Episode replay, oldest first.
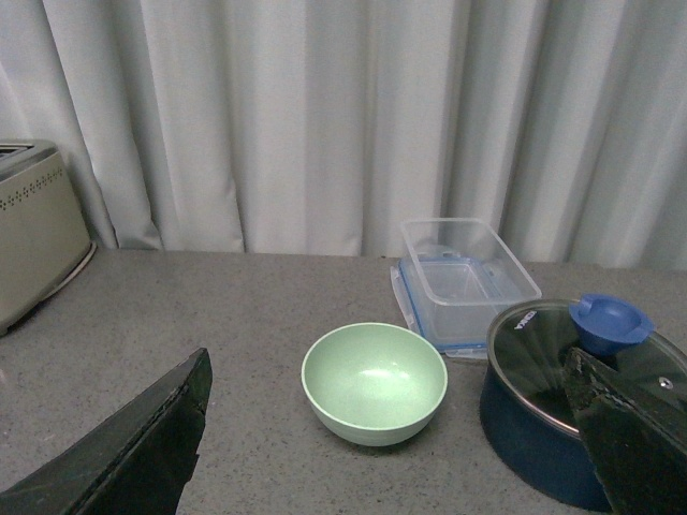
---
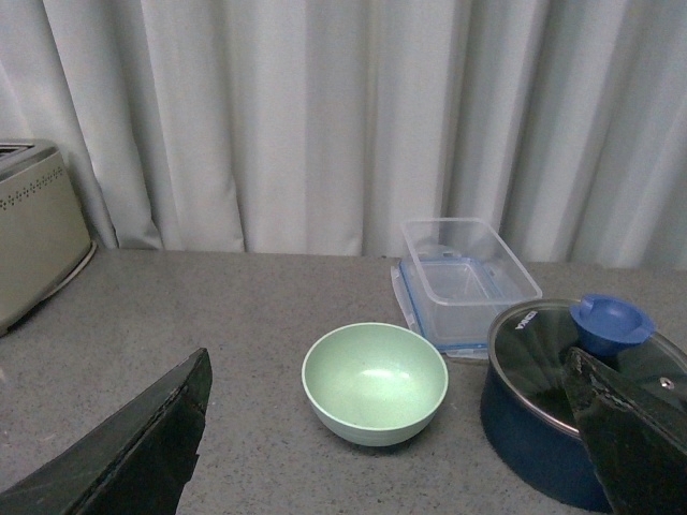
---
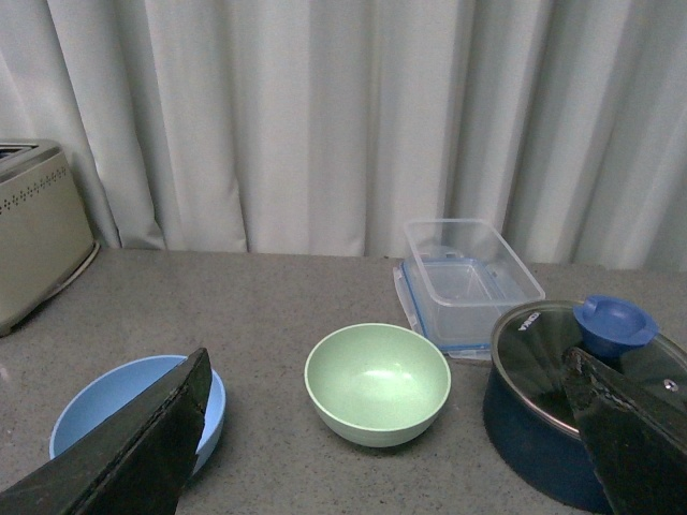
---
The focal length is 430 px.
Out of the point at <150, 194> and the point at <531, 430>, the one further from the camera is the point at <150, 194>.
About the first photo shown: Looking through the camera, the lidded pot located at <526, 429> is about 33.9 centimetres away.
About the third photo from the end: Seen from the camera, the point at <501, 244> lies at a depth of 62.1 centimetres.
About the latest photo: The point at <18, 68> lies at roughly 56.2 centimetres from the camera.
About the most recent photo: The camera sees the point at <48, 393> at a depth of 45.4 centimetres.
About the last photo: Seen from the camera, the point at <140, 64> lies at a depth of 57.2 centimetres.
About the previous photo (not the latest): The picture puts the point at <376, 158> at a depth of 63.4 centimetres.
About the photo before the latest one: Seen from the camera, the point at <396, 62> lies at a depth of 55.5 centimetres.
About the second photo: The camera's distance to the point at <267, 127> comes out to 59.6 centimetres.
